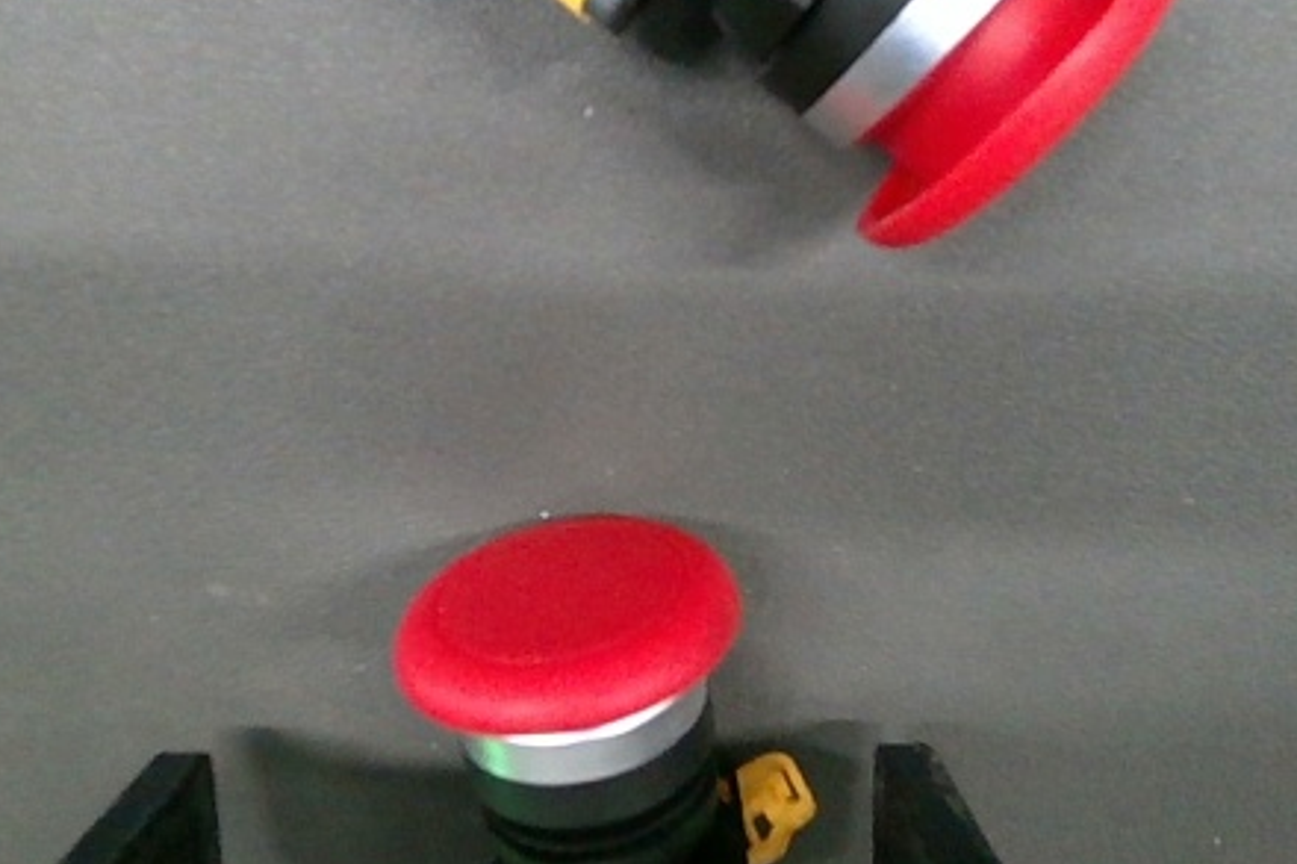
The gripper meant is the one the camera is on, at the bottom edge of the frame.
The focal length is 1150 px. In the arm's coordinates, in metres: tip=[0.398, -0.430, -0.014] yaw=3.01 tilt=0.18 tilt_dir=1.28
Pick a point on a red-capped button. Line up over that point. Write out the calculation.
Red-capped button: at (570, 632)
Going straight down, the gripper lands at: (550, 825)
Offset right in the image ≈ 0.006 m
Offset up in the image ≈ 0.047 m
Image right, in the arm's axes = (cos(yaw), sin(yaw)) = (cos(3.01), sin(3.01)) = (-0.991, 0.131)
Image up, in the arm's axes = (-sin(yaw), cos(yaw)) = (-0.131, -0.991)
Move = offset right · image right + offset up · image up = 0.006 · (-0.991, 0.131) + 0.047 · (-0.131, -0.991) = (-0.012, -0.046) m
Goal = tip + move = (0.398, -0.430) + (-0.012, -0.046) = (0.386, -0.476) m
Distance to move = √((-0.012)² + (-0.046)²) = 0.048 m
Lined up already (within 0.02 m)? 0.048 ≥ 0.02, so no
